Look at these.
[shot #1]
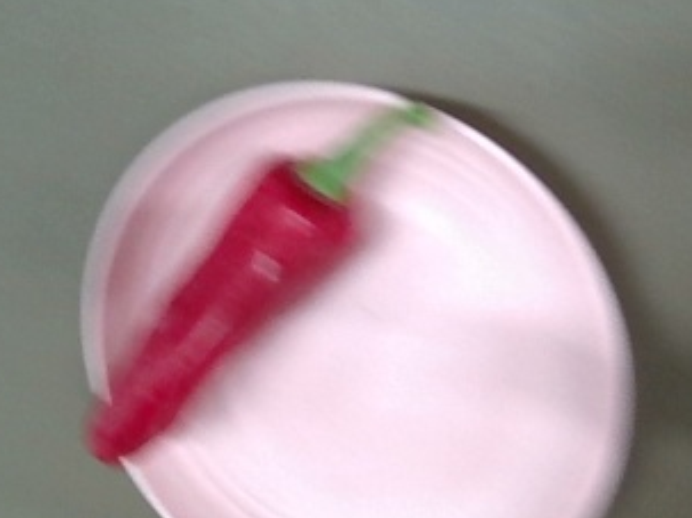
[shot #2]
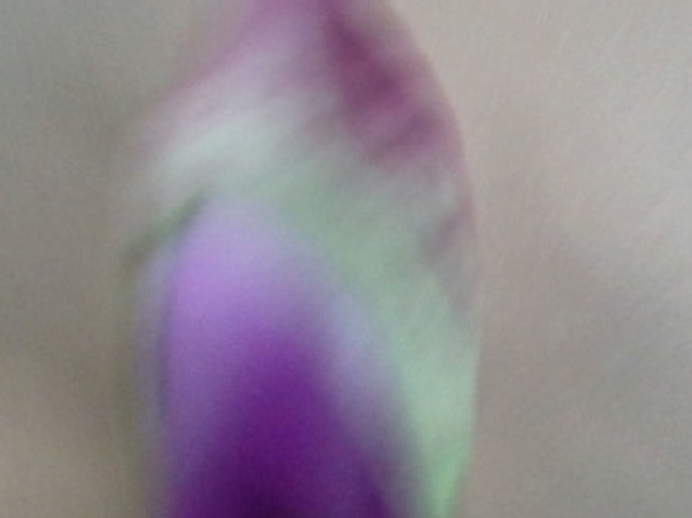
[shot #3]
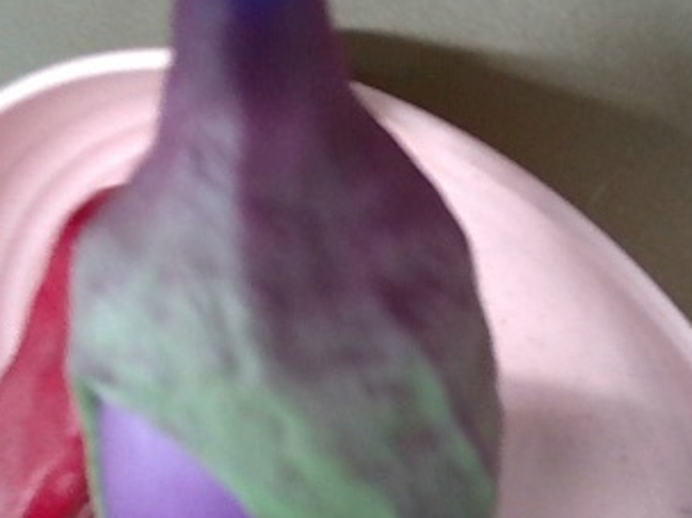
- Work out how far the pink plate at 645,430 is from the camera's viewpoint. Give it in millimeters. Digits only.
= 145
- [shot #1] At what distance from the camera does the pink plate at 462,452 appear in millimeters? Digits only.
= 317
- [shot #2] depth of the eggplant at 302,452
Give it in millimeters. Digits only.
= 127
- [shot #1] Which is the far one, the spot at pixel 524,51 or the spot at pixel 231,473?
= spot at pixel 231,473
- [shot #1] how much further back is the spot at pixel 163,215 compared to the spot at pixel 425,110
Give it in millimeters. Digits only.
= 45
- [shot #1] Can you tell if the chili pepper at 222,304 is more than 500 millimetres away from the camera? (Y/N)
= N.
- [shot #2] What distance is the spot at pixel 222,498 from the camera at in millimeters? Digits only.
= 126
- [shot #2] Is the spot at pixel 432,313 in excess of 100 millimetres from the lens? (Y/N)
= Y.
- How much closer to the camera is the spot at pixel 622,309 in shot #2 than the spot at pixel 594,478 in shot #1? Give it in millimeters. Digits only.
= 83
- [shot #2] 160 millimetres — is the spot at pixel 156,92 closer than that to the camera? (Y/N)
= N.
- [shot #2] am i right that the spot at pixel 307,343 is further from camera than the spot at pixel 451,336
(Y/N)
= N.
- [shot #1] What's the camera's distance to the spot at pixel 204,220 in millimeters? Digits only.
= 324
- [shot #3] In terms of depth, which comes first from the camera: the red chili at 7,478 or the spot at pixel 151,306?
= spot at pixel 151,306
